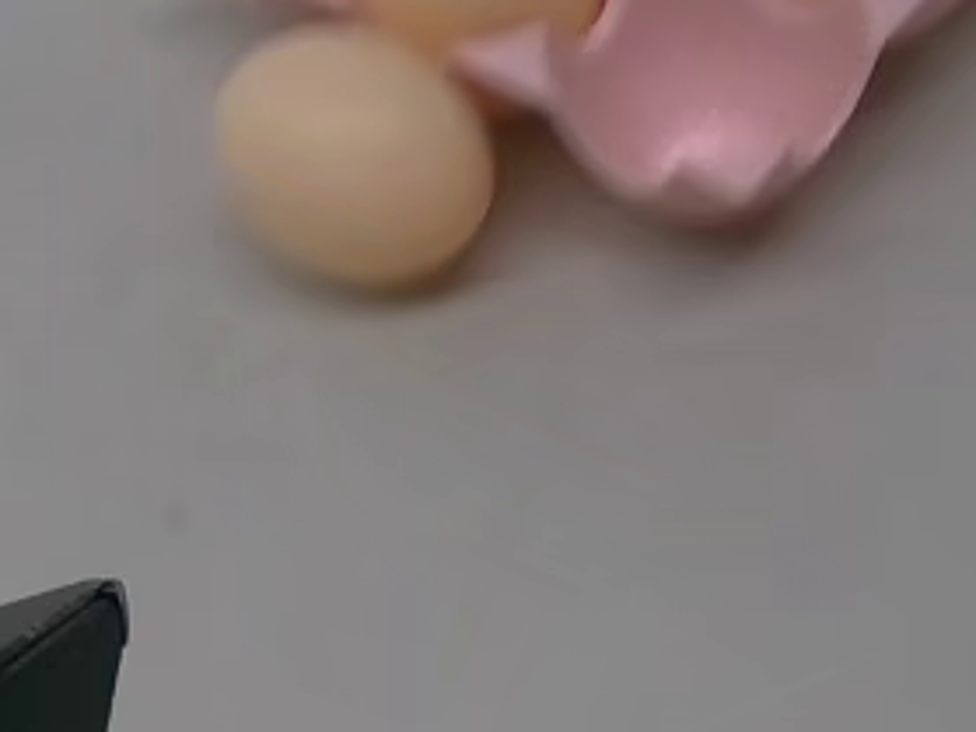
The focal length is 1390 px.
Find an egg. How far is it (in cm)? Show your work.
Position in the image: (355, 152)
Opposite edges: (251, 56), (454, 259)
Apparent size = sqrt((454 - 251)**2 + (259 - 56)**2) = 287 px
True size ~ 4.5 cm
Distance = focal length * true size / apparent size = 1390 * 4.5 / 287 = 21.8 cm
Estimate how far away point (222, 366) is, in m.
0.230
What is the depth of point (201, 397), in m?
0.227
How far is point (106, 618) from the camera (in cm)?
9.5
